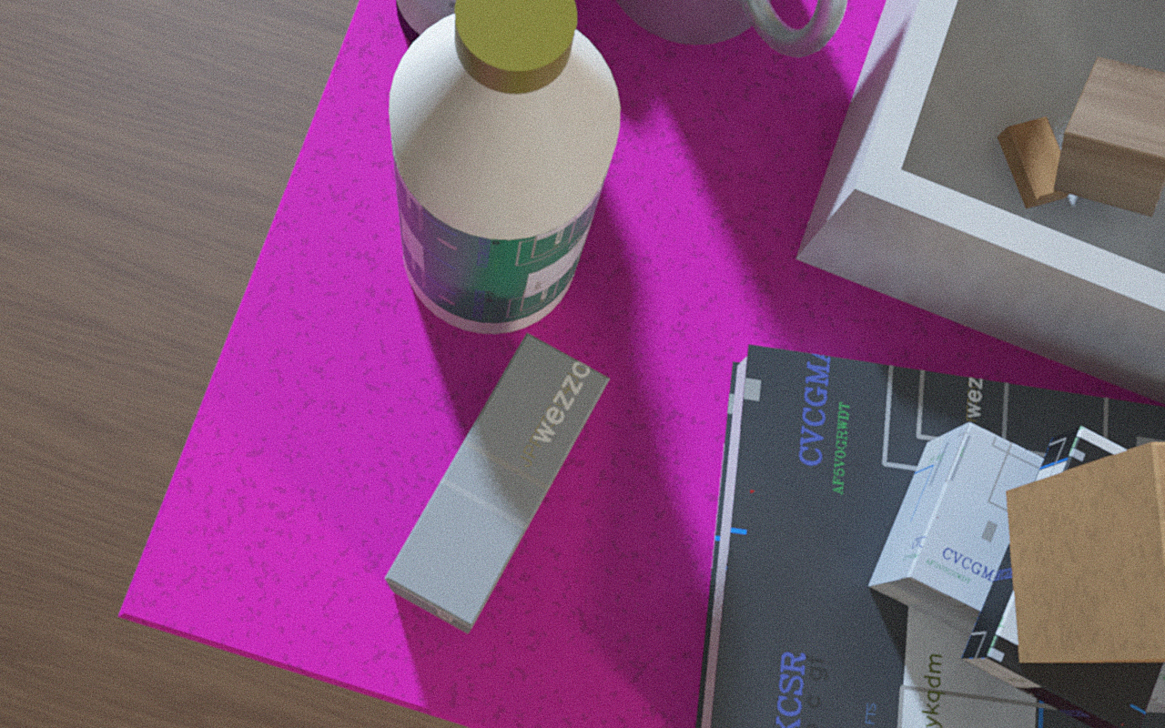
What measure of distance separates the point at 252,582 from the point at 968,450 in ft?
0.812

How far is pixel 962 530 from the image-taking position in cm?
41.7

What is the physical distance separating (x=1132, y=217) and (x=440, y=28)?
306 millimetres

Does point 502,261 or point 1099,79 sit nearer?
point 502,261

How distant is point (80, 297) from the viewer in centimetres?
112.4

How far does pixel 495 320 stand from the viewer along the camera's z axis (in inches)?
18.43

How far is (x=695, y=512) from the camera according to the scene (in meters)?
0.478

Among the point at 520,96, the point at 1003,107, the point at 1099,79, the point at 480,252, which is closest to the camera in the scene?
the point at 520,96

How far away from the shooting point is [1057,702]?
397mm

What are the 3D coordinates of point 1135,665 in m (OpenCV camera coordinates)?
(0.166, 0.090, 0.391)

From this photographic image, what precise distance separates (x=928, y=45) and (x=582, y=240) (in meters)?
0.137

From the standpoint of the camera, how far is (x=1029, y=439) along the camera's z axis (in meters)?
0.469

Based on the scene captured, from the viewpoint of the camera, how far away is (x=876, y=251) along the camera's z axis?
0.473 m

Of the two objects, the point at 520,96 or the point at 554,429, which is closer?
the point at 520,96

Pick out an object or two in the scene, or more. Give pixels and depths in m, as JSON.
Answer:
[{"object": "block", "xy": [1032, 160], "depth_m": 0.509}, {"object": "box", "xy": [495, 483], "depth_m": 0.409}]

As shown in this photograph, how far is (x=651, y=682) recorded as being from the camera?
0.462 meters

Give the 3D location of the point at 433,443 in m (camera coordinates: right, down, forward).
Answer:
(-0.054, 0.029, 0.474)

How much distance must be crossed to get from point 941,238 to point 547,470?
0.514ft
